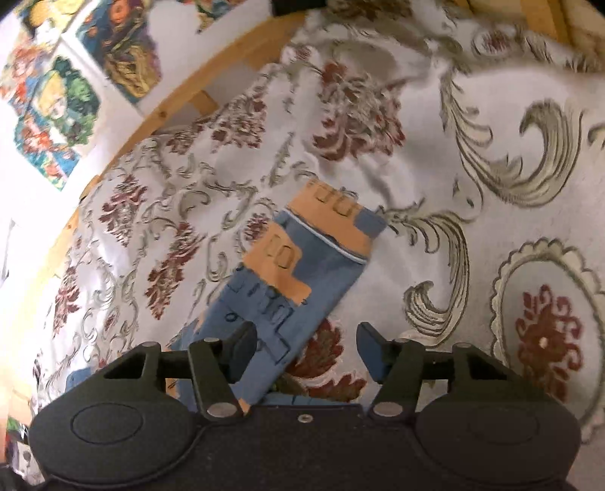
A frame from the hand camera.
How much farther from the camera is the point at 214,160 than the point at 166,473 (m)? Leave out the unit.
0.420

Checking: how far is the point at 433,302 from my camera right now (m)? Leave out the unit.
0.157

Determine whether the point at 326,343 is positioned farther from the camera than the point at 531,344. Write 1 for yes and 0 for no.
1

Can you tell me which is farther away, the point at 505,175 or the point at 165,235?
point at 165,235

